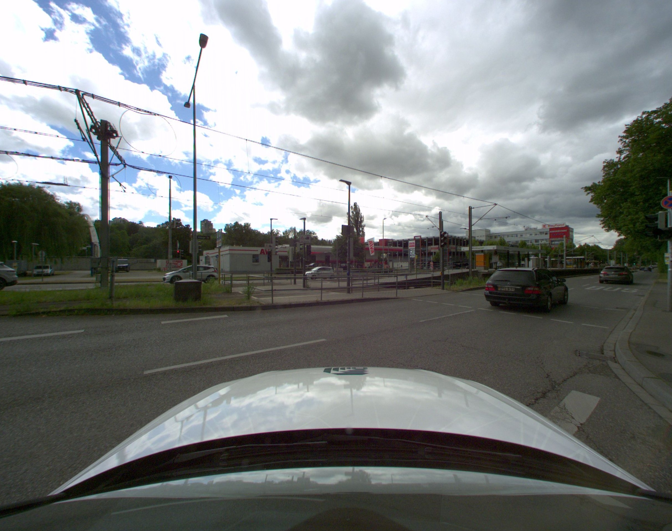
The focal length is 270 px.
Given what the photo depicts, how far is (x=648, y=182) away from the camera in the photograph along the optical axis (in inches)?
1141

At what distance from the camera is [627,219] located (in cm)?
2949

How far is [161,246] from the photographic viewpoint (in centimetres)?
8031

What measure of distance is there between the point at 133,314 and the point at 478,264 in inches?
1270

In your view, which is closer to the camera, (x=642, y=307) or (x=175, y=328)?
(x=175, y=328)

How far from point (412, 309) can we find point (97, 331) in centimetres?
824

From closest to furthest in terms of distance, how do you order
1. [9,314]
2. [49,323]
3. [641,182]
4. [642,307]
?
[49,323] → [9,314] → [642,307] → [641,182]

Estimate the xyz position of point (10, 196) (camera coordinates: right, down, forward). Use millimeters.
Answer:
(-46563, -9739, 39677)

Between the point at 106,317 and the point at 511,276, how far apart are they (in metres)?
12.7

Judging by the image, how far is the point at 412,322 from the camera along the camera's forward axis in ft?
23.4

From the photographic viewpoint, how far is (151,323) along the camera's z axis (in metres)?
6.81

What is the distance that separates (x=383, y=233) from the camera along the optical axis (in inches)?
1915

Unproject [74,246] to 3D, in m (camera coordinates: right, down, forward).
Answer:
(-42.59, -3.04, 44.89)

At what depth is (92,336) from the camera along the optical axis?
5691 mm

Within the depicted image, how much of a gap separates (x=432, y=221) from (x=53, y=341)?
99.8 feet

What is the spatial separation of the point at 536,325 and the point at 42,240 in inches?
2381

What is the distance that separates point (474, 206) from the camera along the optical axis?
26126 millimetres

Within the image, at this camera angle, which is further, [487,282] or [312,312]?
[487,282]

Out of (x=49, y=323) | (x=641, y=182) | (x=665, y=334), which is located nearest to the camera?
(x=665, y=334)

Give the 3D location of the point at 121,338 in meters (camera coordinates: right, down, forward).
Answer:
(-4.28, 1.44, 5.50)

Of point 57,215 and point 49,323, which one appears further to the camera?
point 57,215

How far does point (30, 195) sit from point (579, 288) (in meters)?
67.3

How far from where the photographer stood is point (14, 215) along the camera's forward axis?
132 feet
